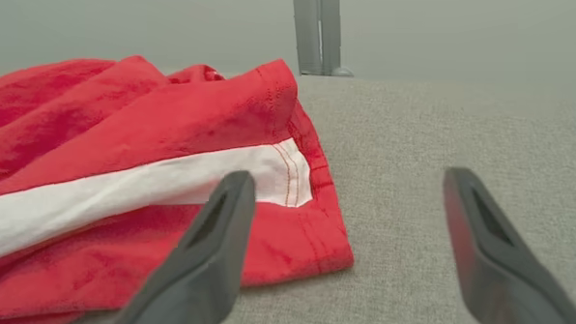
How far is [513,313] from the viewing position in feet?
0.23

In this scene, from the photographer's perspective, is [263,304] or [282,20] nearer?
[263,304]

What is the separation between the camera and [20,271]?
0.736 feet

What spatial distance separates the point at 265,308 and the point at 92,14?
0.77m

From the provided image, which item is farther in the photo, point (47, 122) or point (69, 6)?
point (69, 6)

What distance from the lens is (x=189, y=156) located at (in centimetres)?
25.1

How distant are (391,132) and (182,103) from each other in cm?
16.2

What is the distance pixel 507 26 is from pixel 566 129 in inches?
15.12

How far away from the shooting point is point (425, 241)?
0.26m

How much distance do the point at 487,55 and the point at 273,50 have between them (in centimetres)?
34.0

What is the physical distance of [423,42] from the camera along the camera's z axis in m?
0.72

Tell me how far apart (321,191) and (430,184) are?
0.07 m

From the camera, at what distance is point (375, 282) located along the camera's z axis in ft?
0.78

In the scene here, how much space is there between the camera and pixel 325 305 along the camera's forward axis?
0.23m

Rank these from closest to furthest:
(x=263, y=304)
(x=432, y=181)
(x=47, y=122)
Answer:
(x=263, y=304) → (x=47, y=122) → (x=432, y=181)

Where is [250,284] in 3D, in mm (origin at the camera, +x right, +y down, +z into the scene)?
(-18, 61, 241)

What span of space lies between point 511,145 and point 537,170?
0.03m

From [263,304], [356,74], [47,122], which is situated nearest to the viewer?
[263,304]

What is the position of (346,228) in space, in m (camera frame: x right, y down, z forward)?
(0.033, 0.038, 0.269)

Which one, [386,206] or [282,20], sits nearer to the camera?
[386,206]

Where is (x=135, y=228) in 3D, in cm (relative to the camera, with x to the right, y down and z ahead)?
(-7.4, 3.3, 24.3)

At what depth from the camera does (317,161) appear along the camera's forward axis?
302 mm

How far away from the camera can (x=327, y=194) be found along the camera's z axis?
0.29m
